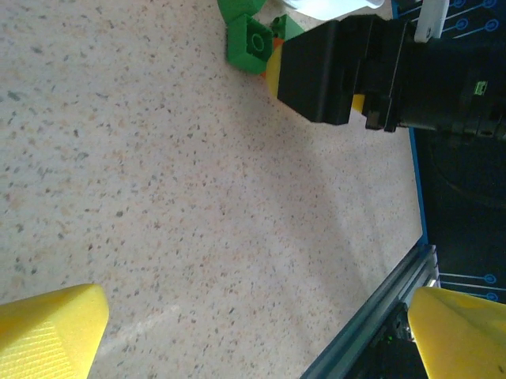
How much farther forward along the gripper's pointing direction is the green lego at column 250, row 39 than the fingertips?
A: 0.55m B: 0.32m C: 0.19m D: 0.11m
C
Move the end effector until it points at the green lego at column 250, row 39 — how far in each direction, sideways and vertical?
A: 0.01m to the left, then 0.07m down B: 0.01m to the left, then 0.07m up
B
